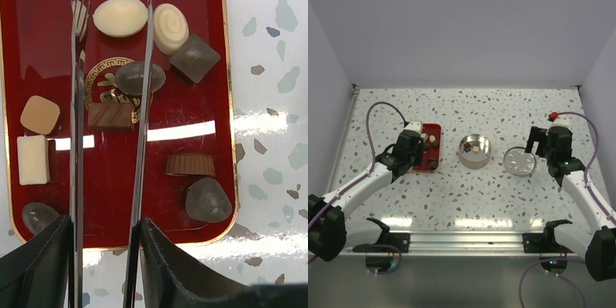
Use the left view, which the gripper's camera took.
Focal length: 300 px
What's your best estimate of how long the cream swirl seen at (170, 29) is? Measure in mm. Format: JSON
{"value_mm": 37}
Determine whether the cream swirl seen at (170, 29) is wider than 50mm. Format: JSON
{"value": false}
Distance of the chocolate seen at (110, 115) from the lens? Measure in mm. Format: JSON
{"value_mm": 222}
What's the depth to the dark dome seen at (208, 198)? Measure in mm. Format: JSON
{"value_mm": 214}
